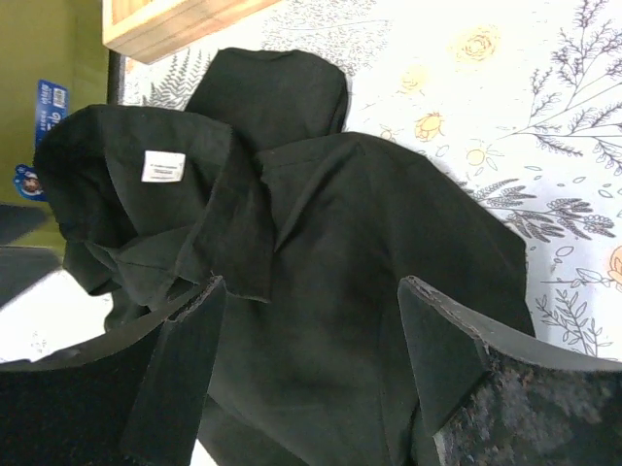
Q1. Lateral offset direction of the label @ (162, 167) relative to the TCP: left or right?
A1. left

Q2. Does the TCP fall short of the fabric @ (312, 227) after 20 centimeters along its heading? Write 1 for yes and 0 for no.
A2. 0

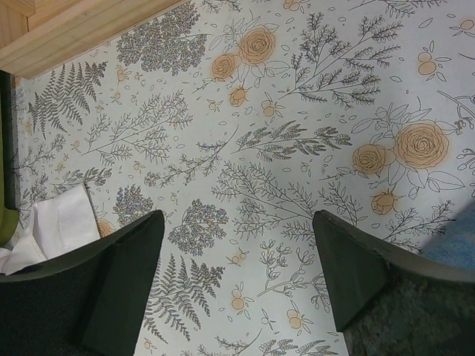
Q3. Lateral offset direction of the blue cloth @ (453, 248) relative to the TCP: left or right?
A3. right

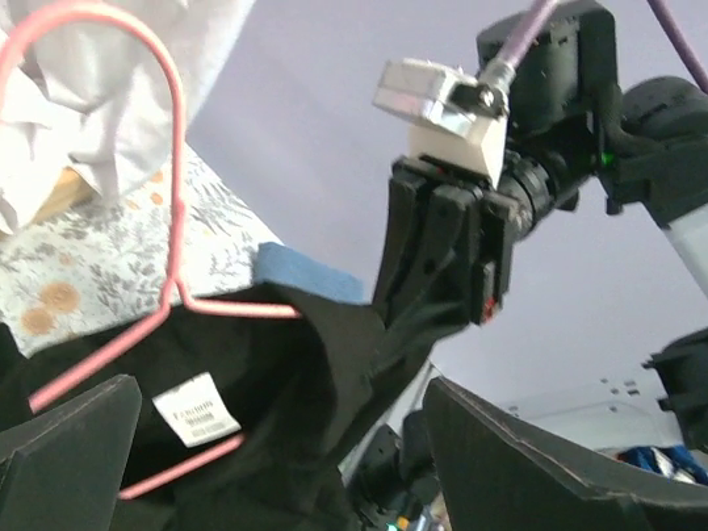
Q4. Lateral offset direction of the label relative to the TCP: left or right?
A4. left

